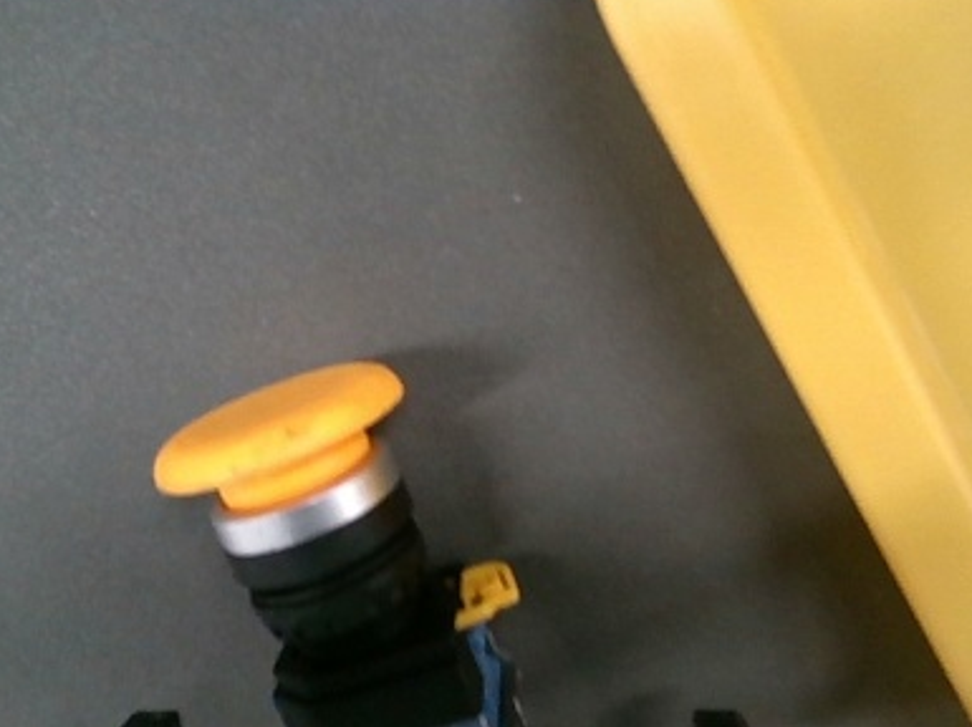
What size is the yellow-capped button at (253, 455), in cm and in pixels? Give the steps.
True size ≈ 3.8 cm
Opposite edges: (168, 492), (402, 392)
Size in the image = sqrt((402 - 168)^2 + (492 - 392)^2) = 254 px
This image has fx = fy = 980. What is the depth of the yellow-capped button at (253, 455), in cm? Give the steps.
Depth = focal length * true size / size in the image = 980 * 3.8 / 254 = 14.7 cm
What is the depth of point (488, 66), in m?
0.152
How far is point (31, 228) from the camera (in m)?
0.161
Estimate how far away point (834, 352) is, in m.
0.129
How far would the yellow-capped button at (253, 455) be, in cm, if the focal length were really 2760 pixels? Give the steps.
Depth = focal length * true size / size in the image = 2760 * 3.8 / 254 = 41.3 cm
